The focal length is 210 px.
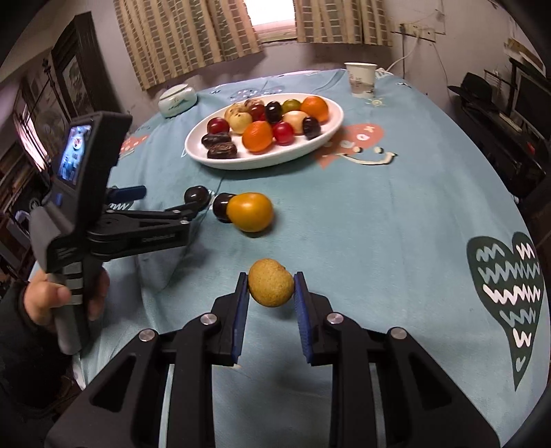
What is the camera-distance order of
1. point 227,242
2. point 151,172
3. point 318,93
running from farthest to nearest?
point 318,93, point 151,172, point 227,242

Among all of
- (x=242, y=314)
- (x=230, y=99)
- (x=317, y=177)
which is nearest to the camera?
(x=242, y=314)

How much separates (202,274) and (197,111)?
51.7 centimetres

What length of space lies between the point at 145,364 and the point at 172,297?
13.7 cm

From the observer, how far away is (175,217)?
0.162m

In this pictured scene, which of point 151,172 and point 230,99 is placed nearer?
point 151,172

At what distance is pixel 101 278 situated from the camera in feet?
0.448

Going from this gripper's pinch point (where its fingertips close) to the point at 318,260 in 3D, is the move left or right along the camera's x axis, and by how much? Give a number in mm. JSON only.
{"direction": "right", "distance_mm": 36}

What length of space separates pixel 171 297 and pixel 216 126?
0.268 metres

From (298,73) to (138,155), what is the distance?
1.859 feet

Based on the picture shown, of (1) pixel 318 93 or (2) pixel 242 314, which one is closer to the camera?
(2) pixel 242 314

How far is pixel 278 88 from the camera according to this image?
502 millimetres

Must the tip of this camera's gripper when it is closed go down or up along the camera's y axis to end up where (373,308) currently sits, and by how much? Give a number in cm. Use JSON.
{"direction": "down", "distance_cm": 2.3}

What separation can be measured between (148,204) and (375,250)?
295mm

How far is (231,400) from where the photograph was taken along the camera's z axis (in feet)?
0.350

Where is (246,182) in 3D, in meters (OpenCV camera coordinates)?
(-0.032, -0.052, 0.253)

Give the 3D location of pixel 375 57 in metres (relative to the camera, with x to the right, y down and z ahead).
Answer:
(0.549, -0.893, 0.760)

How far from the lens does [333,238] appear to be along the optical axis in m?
0.178

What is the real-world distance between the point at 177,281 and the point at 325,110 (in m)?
0.306

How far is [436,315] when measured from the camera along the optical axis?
111 mm

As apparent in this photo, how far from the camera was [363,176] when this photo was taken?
21.9 cm

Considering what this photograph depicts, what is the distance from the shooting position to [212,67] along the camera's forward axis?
983 mm

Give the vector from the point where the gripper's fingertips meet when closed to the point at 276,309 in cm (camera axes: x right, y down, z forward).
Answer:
(0.2, 2.6, 2.1)

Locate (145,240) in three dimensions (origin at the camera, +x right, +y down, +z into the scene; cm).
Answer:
(-9.2, 1.1, 13.3)

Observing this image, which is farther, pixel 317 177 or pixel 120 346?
pixel 317 177

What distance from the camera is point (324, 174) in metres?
0.233

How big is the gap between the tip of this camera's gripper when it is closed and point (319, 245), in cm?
6.4
